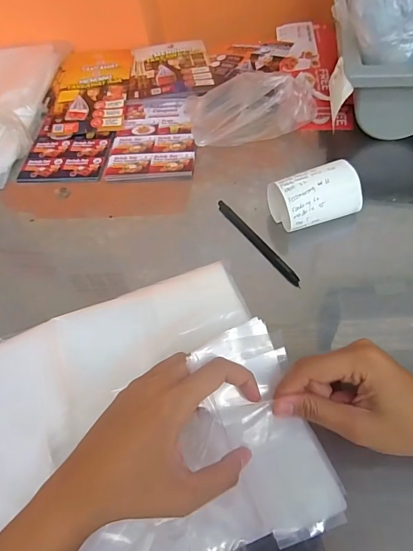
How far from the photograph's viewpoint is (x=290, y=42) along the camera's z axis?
61.5 centimetres

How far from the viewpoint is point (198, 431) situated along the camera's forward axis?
0.886ft

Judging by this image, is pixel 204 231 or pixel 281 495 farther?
pixel 204 231

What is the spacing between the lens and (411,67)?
1.302 ft

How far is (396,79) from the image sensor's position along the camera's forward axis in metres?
0.403

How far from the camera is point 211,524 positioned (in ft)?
0.794

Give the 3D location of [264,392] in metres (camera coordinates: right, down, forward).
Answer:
(0.041, 0.083, 0.258)

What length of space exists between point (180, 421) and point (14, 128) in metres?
0.459

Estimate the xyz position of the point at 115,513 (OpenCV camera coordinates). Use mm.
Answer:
(-53, 140, 212)

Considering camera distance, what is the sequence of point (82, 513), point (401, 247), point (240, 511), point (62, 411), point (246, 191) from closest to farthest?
point (82, 513) < point (240, 511) < point (62, 411) < point (401, 247) < point (246, 191)

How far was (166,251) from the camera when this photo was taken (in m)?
0.401

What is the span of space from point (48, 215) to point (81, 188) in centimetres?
5.4

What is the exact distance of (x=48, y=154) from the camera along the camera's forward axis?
53.0 centimetres

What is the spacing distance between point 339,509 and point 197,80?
56.3 centimetres

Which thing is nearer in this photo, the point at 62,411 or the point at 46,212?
the point at 62,411

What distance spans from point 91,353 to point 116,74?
46.5cm

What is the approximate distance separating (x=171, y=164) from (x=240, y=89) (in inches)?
4.55

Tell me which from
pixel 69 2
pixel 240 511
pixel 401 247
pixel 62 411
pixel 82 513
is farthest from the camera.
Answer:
pixel 69 2

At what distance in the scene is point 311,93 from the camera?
464 millimetres

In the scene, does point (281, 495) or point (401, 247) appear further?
point (401, 247)

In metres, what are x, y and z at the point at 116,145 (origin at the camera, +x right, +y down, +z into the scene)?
(-0.117, -0.168, 0.523)

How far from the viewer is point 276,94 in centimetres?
44.1

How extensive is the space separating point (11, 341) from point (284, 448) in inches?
10.03
